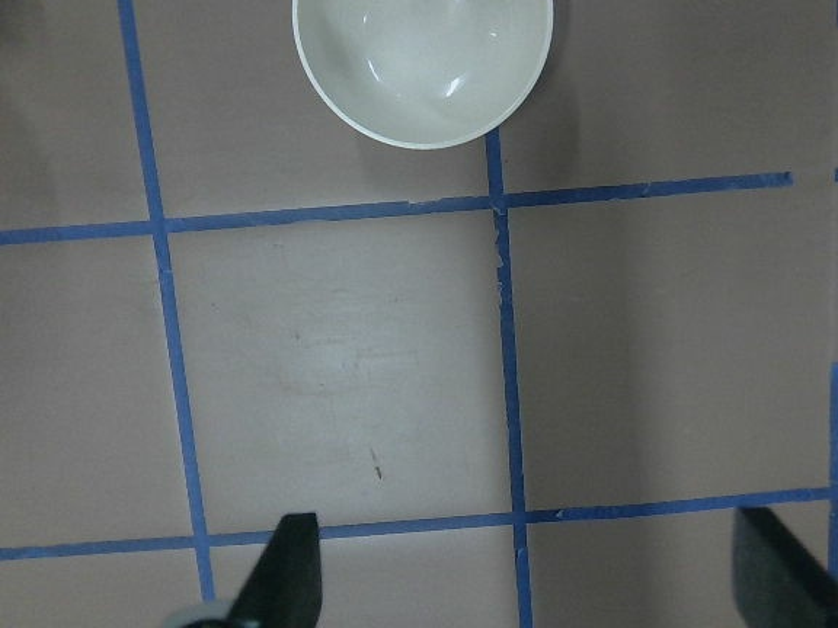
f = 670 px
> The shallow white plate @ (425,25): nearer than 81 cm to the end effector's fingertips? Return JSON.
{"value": true}
